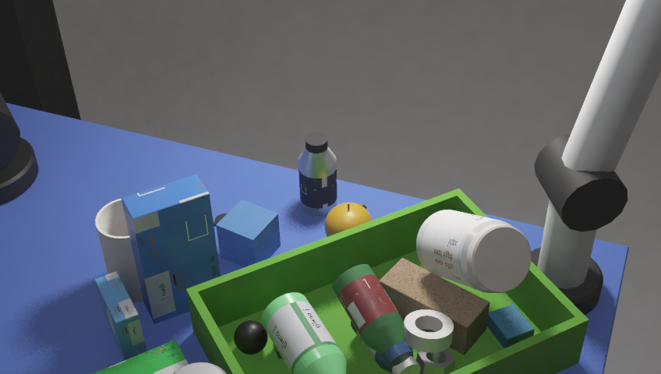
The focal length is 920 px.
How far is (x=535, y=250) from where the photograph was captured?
117.0cm

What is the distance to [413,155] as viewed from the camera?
2862mm

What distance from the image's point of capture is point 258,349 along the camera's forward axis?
3.516ft

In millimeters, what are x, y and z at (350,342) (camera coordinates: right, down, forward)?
(24, 186, 1101)

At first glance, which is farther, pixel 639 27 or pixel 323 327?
pixel 323 327

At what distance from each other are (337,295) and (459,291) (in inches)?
6.01

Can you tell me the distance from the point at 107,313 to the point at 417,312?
36.5cm

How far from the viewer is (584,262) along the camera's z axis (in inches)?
43.16

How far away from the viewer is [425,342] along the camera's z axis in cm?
102.4

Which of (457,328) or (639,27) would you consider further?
(457,328)

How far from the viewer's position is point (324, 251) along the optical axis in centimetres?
113.5

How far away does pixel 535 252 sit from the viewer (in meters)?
1.168

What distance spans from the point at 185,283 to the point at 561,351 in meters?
0.449

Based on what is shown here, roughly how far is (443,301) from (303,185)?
0.278 meters

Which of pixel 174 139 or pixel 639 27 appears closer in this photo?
pixel 639 27

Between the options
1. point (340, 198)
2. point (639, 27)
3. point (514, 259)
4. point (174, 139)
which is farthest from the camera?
point (174, 139)

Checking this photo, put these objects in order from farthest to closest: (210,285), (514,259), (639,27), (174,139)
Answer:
(174,139) > (210,285) > (514,259) > (639,27)

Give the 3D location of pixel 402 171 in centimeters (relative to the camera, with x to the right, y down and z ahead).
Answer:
(22.0, -4.9, 280.4)

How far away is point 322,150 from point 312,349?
1.037 feet

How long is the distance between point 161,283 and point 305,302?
0.178 metres

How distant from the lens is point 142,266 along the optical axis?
1.069 m

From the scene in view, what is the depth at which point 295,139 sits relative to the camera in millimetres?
2935

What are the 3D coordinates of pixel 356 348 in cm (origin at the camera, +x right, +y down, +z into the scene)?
(3.1, 19.2, 109.4)
